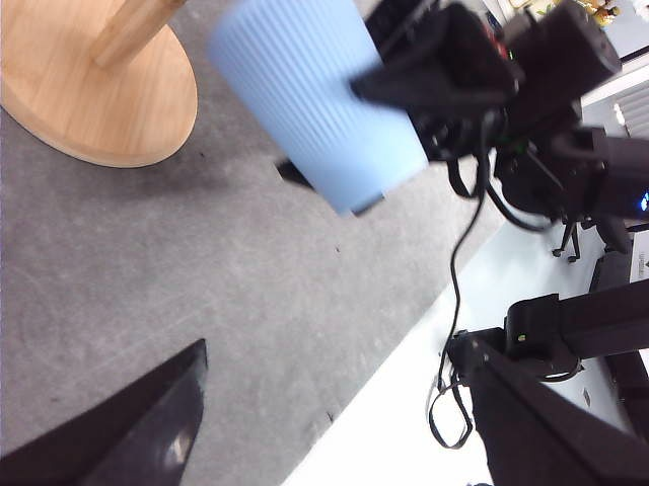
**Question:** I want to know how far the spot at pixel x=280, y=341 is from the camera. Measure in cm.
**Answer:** I'd say 38.9 cm.

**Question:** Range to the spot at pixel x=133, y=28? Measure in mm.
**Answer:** Depth: 294 mm.

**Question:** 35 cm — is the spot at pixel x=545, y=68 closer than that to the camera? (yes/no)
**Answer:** Yes.

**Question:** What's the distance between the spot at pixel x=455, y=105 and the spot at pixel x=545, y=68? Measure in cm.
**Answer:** Somewhere around 8.0 cm.

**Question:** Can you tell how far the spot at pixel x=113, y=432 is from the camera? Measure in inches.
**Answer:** Its depth is about 3.2 in.

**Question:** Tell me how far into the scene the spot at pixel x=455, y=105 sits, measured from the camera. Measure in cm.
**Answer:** The spot at pixel x=455, y=105 sits about 24.6 cm away.

